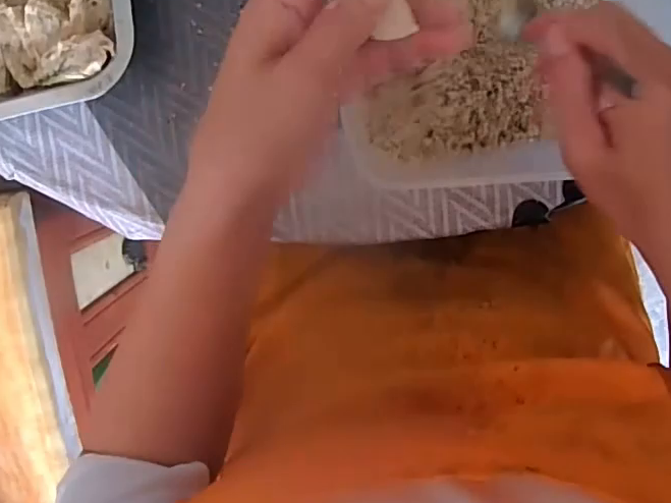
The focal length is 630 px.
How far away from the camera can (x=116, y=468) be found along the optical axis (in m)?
0.306

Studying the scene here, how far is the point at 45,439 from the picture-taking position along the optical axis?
0.605 m

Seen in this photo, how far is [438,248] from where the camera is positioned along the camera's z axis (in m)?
0.437

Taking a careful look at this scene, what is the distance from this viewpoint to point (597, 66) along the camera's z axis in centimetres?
24.4

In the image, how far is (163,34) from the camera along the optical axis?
0.381m

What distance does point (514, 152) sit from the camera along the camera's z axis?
0.389 m

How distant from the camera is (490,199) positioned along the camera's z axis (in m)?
0.407

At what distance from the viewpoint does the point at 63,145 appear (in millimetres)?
399

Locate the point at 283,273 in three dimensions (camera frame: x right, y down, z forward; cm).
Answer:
(-3.7, 1.6, 44.4)

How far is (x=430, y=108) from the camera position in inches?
14.08
